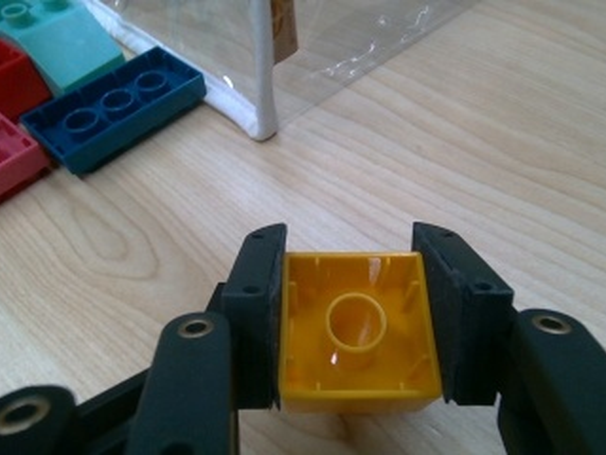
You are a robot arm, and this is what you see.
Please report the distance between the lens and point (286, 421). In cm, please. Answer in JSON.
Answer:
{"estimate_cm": 10.8}
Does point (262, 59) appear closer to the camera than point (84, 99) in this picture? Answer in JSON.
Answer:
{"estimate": true}
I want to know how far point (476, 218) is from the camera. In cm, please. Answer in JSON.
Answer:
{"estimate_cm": 14.5}
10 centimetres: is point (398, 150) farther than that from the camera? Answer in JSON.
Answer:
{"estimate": true}
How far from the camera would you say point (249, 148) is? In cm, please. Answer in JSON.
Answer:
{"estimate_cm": 16.6}
